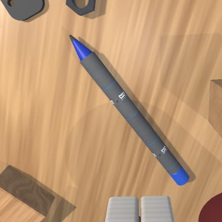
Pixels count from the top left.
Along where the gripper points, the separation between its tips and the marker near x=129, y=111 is 0.081m.
